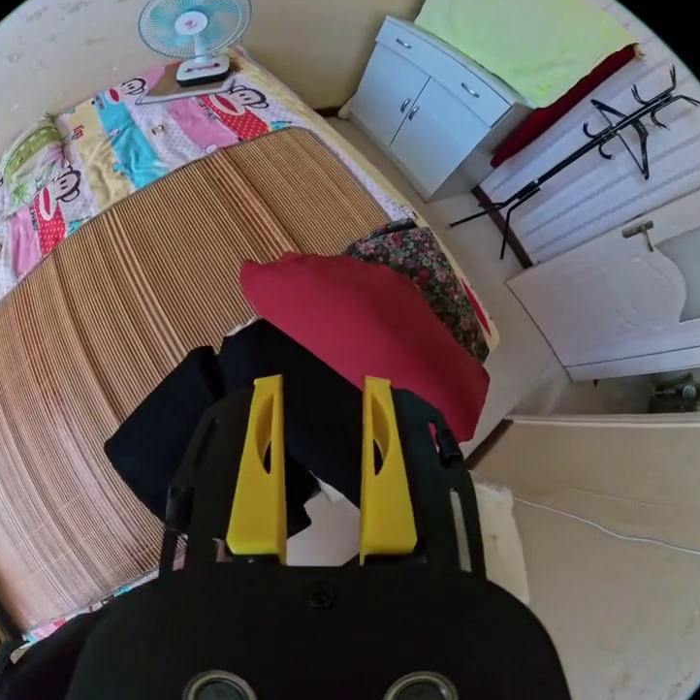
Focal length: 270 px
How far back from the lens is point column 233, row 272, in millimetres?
584 millimeters

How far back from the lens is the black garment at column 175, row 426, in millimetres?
383 millimeters

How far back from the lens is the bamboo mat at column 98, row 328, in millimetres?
456 millimeters

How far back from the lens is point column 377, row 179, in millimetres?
774 millimeters

